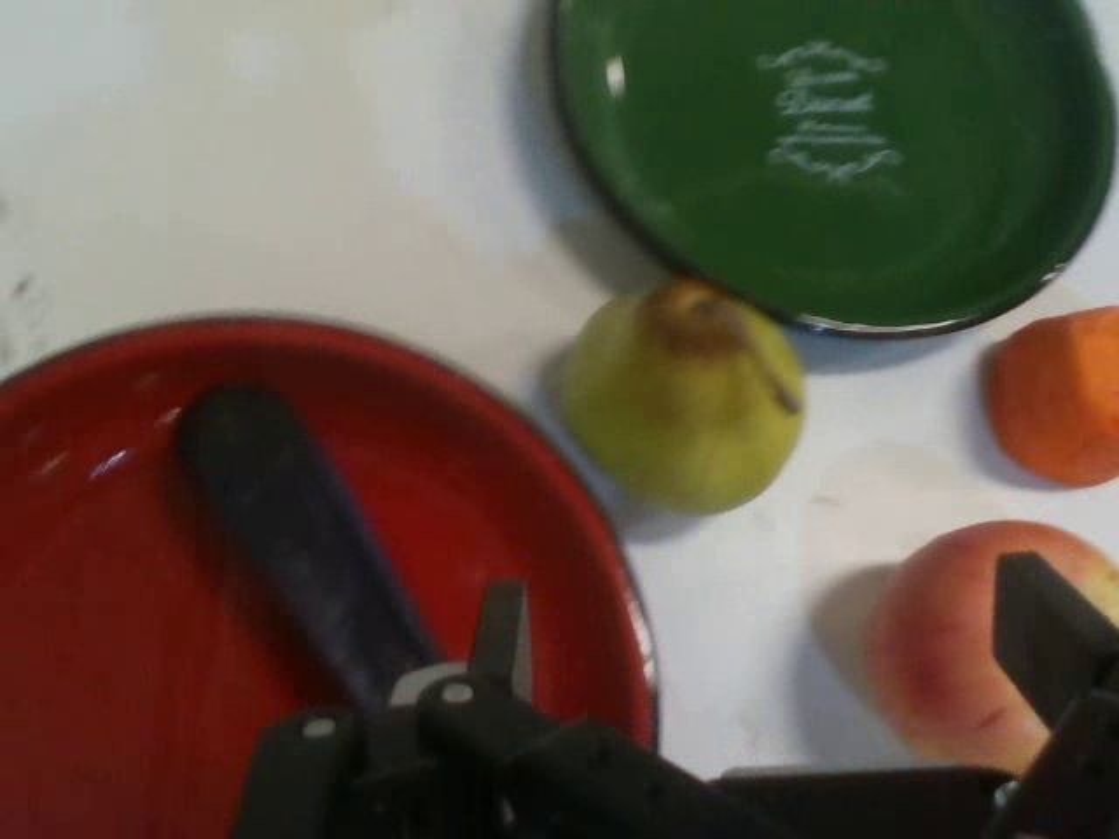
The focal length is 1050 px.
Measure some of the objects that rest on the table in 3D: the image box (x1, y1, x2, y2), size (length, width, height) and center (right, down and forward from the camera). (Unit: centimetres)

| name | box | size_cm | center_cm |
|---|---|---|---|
| green pear | [560, 280, 804, 514] | [7.3, 5.9, 9.2] | [3.9, -0.2, 33.3] |

